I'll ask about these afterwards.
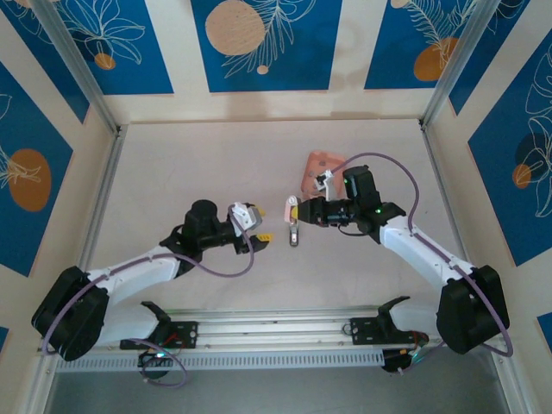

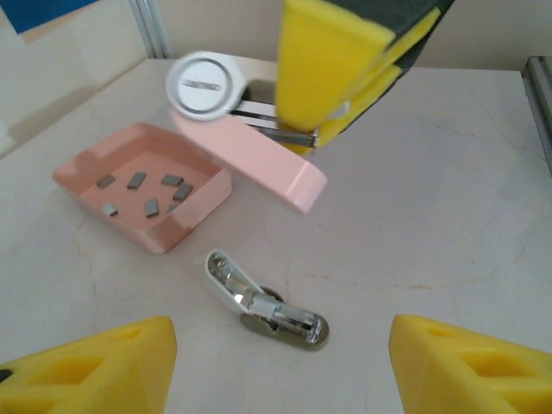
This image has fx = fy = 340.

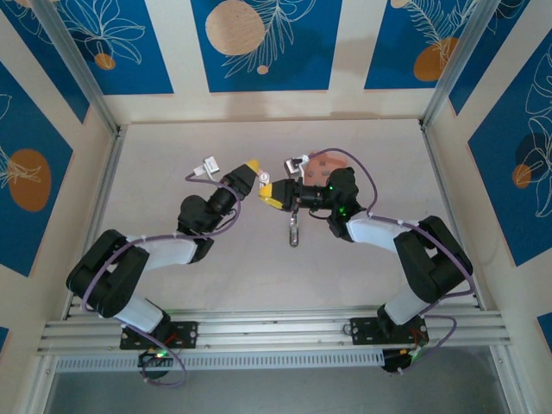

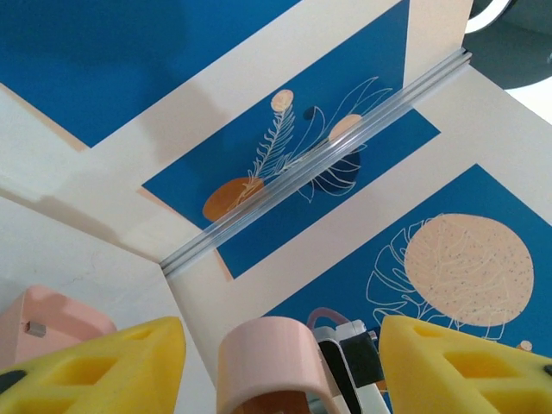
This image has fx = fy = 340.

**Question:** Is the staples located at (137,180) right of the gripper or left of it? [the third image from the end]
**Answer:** My answer: left.

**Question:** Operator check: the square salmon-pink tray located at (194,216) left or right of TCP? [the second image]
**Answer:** Confirmed: left.

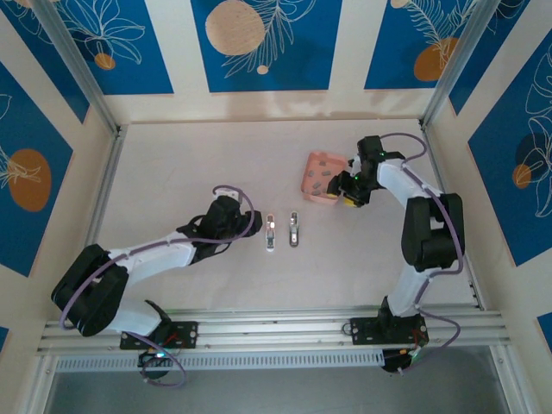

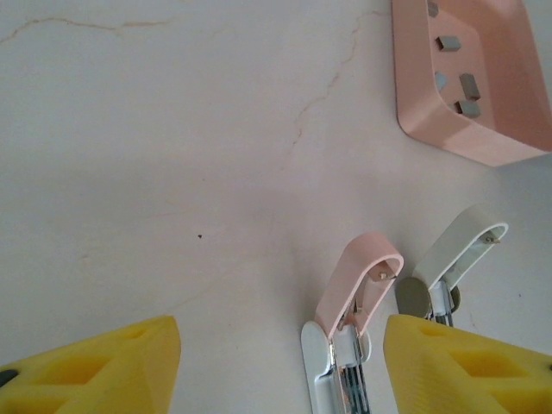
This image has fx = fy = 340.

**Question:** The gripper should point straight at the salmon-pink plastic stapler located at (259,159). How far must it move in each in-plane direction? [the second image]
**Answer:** Slide 0.8 cm to the left and 3.5 cm up.

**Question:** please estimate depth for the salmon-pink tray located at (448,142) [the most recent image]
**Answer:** It's roughly 26.2 cm from the lens.

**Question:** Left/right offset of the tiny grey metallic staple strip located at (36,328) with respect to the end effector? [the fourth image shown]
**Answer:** Something like 27.0 cm to the left.

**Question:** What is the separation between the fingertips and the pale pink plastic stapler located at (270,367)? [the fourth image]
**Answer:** I estimate 3.4 cm.

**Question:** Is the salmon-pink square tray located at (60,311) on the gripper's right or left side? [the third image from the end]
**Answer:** Should be left.

